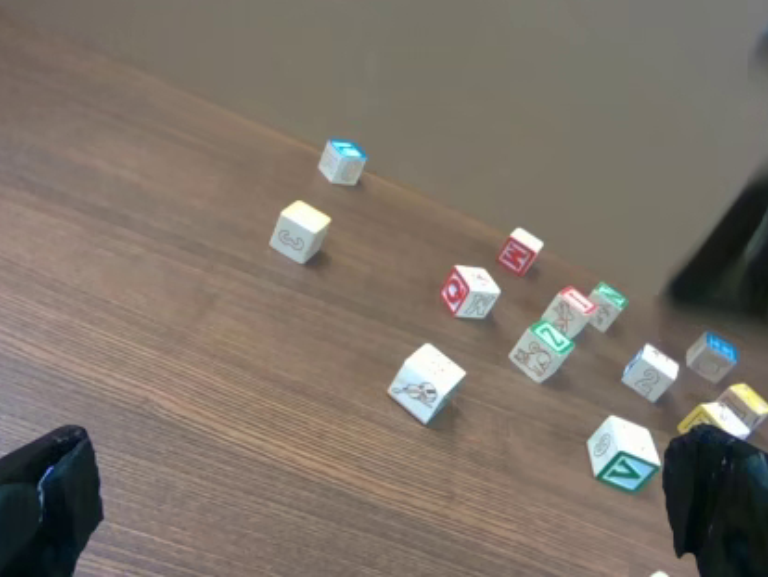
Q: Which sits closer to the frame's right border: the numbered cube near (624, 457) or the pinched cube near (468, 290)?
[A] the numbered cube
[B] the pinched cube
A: A
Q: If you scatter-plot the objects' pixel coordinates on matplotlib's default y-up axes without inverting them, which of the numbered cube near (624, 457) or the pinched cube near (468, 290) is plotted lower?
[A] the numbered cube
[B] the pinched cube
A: B
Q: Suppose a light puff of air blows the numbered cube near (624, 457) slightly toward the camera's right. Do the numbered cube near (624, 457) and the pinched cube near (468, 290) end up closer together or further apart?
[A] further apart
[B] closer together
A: A
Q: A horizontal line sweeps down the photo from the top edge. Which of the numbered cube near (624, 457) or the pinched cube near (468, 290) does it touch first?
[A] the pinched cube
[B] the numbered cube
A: A
